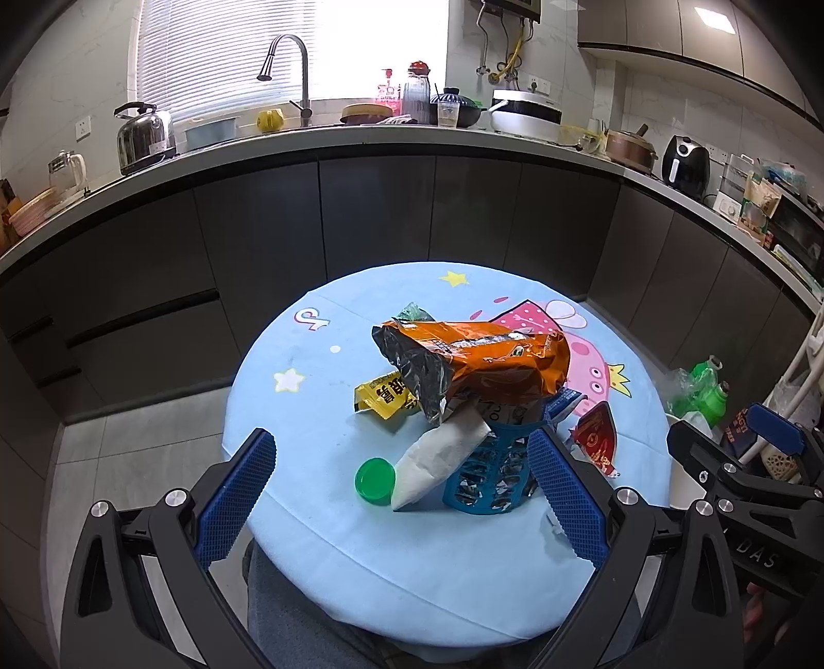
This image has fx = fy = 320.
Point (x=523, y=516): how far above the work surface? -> It's 0.0 inches up.
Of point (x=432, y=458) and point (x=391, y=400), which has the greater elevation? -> It's point (x=432, y=458).
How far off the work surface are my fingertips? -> The drop is 6.0 inches.
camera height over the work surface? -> The camera is at 10.5 inches.
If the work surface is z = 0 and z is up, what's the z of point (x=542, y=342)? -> It's 4.7 inches up.
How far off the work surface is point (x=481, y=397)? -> It's 4.0 inches up.
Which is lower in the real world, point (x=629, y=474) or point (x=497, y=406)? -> It's point (x=629, y=474).
